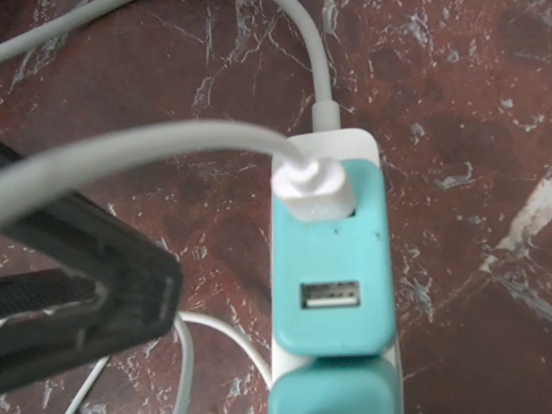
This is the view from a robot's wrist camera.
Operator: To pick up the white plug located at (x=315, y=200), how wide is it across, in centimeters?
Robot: 1.5
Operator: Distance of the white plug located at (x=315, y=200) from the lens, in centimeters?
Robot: 7.2
